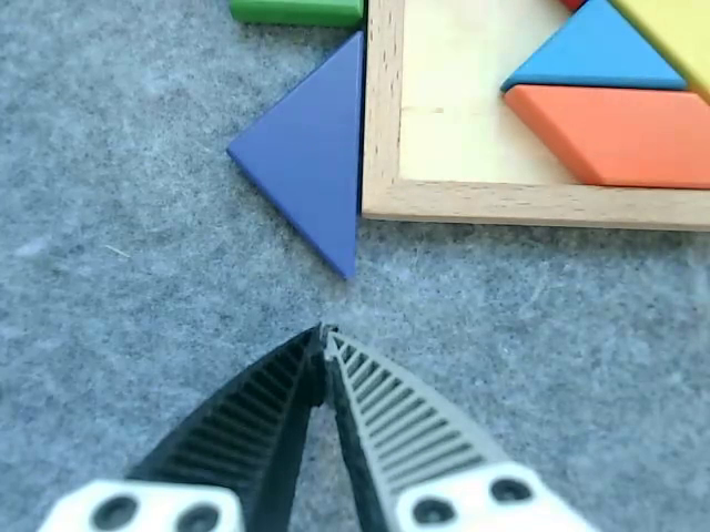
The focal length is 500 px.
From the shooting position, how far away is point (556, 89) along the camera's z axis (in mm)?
129

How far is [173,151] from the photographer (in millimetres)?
137

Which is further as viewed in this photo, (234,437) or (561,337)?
(561,337)

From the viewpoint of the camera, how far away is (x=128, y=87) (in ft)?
0.452

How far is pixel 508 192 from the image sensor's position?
0.422 feet

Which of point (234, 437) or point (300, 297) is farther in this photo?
point (300, 297)

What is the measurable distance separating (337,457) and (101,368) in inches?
2.60

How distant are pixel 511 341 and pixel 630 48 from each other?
82mm

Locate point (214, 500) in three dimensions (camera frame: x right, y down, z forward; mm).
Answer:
(-20, 33, 72)

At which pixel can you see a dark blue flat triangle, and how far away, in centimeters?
[312, 166], 12.7 centimeters

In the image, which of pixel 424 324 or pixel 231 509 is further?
pixel 424 324

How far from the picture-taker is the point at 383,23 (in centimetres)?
13.1

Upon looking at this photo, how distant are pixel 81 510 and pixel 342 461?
7.0 centimetres

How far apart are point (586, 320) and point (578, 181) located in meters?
0.037

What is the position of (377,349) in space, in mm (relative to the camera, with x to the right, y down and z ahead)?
(6, 22, 133)

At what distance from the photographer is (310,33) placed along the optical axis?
140 mm

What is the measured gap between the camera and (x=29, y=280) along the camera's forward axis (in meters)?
0.133

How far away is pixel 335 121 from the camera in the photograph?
0.128 meters
